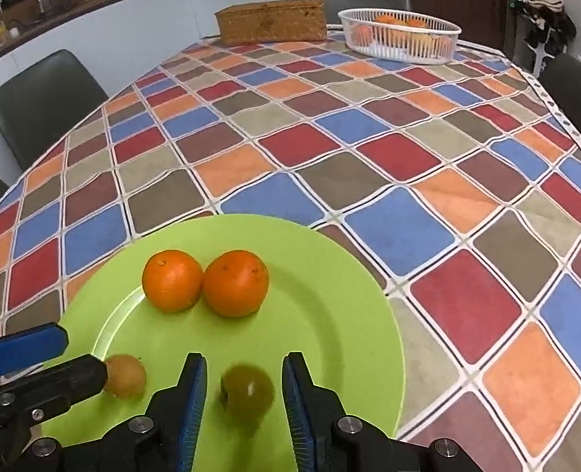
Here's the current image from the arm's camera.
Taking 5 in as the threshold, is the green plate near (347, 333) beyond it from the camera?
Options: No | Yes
Yes
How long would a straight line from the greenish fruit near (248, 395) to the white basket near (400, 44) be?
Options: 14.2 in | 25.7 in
25.7 in
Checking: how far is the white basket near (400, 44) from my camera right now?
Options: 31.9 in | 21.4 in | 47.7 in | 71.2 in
21.4 in
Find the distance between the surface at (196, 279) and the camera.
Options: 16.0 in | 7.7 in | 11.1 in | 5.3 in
7.7 in
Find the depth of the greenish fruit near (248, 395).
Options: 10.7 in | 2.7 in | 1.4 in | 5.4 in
5.4 in
